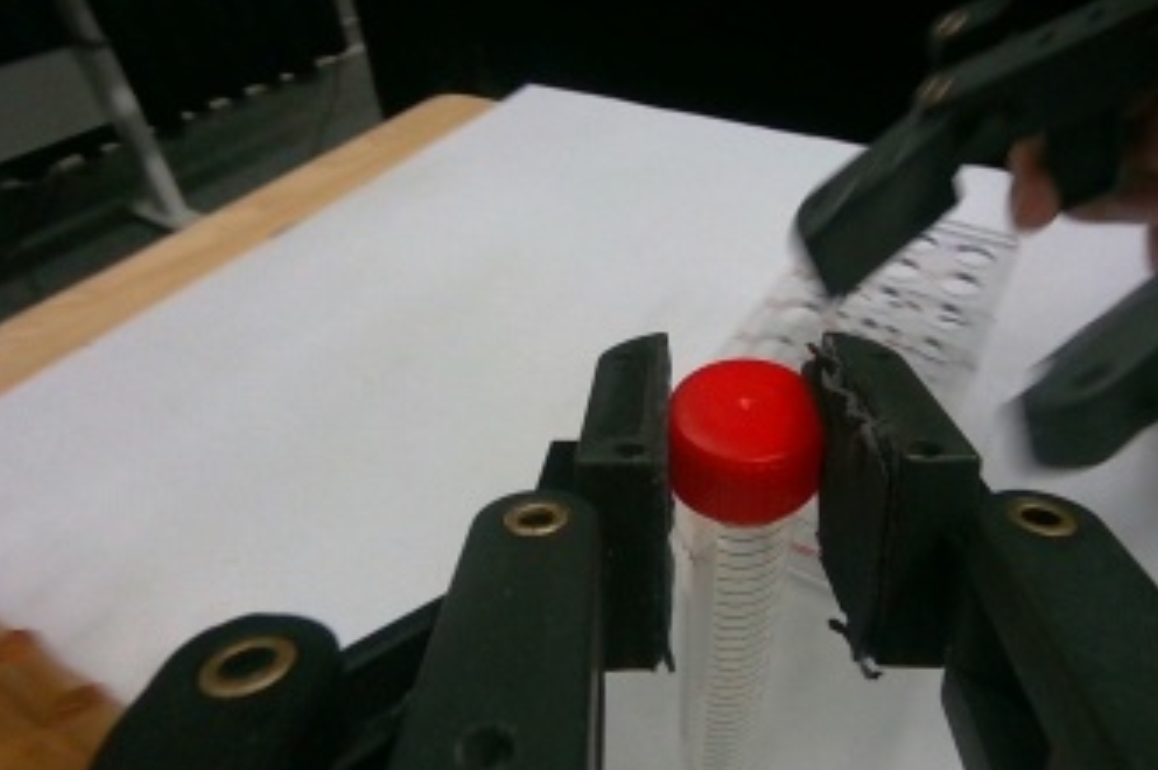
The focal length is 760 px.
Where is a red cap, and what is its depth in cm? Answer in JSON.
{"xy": [746, 421], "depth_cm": 8.7}
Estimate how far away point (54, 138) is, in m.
1.47
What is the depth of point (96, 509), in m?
0.31
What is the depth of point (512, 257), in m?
0.45
